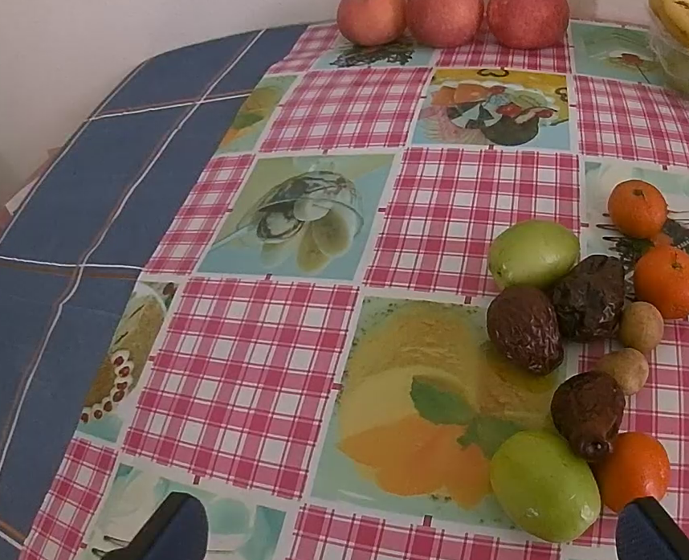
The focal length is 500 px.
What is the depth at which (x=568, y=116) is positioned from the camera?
0.332m

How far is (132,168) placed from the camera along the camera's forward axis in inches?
17.63

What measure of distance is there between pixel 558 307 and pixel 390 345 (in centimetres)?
8.9

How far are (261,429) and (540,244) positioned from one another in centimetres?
17.2

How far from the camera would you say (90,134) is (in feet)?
1.774

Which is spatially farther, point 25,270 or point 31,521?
point 25,270

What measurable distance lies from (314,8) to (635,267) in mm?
493

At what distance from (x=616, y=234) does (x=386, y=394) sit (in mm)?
169

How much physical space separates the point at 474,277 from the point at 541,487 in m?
0.131

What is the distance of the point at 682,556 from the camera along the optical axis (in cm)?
6.2

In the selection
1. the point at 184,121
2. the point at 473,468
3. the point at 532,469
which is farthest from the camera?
the point at 184,121

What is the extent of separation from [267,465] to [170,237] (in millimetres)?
202

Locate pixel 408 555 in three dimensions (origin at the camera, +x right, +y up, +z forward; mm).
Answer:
(26, -119, 190)

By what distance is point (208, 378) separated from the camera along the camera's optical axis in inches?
10.82

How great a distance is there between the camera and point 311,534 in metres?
0.206

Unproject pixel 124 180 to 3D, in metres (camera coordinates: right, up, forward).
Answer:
(-0.212, 0.101, 0.438)

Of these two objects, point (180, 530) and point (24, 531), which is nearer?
point (180, 530)

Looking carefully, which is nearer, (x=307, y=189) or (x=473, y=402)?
(x=473, y=402)

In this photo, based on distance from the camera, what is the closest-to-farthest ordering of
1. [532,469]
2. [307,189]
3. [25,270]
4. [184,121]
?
[532,469]
[307,189]
[25,270]
[184,121]

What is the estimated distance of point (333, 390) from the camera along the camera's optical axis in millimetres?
250

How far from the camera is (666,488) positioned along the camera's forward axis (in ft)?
0.524

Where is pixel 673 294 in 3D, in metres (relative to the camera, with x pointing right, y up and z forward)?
(0.161, -0.002, 0.204)

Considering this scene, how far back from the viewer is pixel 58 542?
0.749 feet
